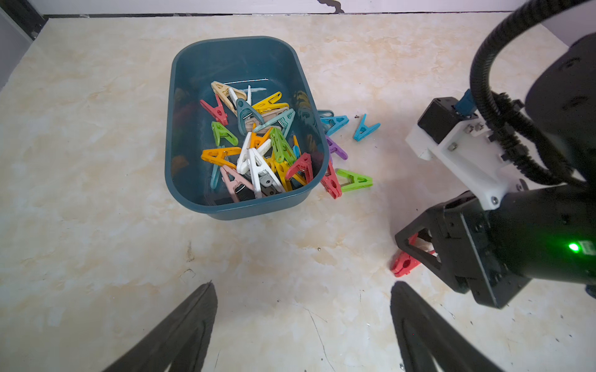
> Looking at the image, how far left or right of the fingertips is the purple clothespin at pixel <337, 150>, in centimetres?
5.4 cm right
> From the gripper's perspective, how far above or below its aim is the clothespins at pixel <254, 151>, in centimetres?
0.7 cm up
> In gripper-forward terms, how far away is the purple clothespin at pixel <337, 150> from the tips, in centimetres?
approx. 21.9 cm
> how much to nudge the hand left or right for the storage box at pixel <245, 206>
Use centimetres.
4.8 cm left
